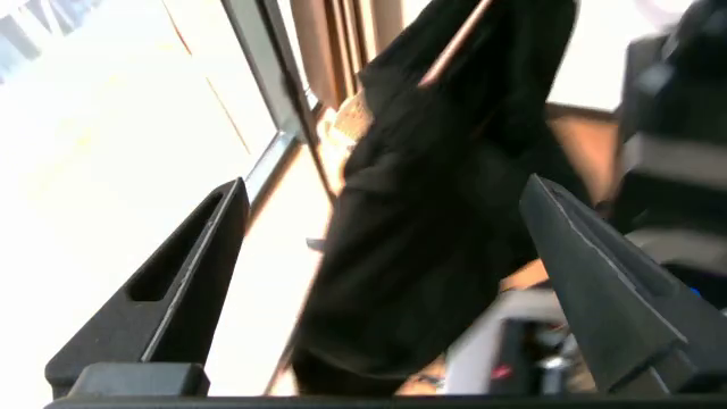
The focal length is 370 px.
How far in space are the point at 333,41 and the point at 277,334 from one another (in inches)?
44.95

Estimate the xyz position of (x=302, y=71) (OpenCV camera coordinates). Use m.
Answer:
(-0.256, -0.618, 1.662)

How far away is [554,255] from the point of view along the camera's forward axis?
155 millimetres

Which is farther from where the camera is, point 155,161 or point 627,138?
point 155,161

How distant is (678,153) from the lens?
403mm

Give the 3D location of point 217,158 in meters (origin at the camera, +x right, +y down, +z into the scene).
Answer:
(-0.550, -0.191, 1.428)

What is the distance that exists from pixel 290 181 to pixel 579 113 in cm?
129.0

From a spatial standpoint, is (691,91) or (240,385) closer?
(691,91)

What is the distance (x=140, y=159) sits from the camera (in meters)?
1.105

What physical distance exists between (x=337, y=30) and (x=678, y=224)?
1357 mm

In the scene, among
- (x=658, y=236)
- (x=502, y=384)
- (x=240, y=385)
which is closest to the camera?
(x=658, y=236)

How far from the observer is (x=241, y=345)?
49.94 inches

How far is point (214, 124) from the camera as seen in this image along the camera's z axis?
4.457 ft

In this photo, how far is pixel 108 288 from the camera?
110.0 centimetres

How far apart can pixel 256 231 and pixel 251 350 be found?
1.514 feet

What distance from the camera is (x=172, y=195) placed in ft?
4.166

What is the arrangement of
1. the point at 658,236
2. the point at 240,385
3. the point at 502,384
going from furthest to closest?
the point at 240,385 → the point at 502,384 → the point at 658,236

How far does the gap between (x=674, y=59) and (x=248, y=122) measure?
4.540ft

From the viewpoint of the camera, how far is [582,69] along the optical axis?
1420 millimetres

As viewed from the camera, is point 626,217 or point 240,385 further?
point 240,385

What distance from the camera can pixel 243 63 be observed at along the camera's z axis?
1.412 meters

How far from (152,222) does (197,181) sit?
0.217 metres

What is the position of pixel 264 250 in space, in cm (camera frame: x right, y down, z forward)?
(-37.6, 17.0, 145.6)
